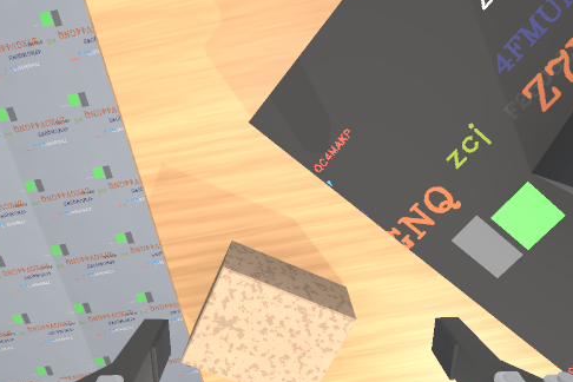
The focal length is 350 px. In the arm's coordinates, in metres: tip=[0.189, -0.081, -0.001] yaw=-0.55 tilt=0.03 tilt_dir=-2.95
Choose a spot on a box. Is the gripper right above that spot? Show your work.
Box: pixel (270, 325)
Where the gripper would land: (296, 253)
Error right in the picture ≈ -0.013 m
Error up in the picture ≈ -0.023 m
Picture right, in the arm's axes = (cos(yaw), sin(yaw)) = (cos(-0.55), sin(-0.55)) = (0.853, -0.523)
Picture up, in the arm's axes = (-sin(yaw), cos(yaw)) = (0.523, 0.853)
Move = error right × picture right + error up × picture up = -0.013 × (0.853, -0.523) + (-0.023) × (0.523, 0.853) = (-0.023, -0.013) m
Goal = tip + move = (0.189, -0.081) + (-0.023, -0.013) = (0.166, -0.094) m
Length of the move = √((-0.023)² + (-0.013)²) = 0.026 m
Lined up (within 0.02 m)? 0.026 ≥ 0.02, so no
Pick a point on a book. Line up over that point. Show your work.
Book: pixel (476, 92)
Where the gripper would land: (296, 253)
Error right in the picture ≈ 0.074 m
Error up in the picture ≈ 0.084 m
Picture right, in the arm's axes = (cos(yaw), sin(yaw)) = (cos(-0.55), sin(-0.55)) = (0.853, -0.523)
Picture up, in the arm's axes = (-sin(yaw), cos(yaw)) = (0.523, 0.853)
Move = error right × picture right + error up × picture up = 0.074 × (0.853, -0.523) + 0.084 × (0.523, 0.853) = (0.107, 0.033) m
Goal = tip + move = (0.189, -0.081) + (0.107, 0.033) = (0.296, -0.048) m
Length of the move = √(0.107² + 0.033²) = 0.112 m
Lined up to begin with (within 0.02 m)? 0.112 ≥ 0.02, so no
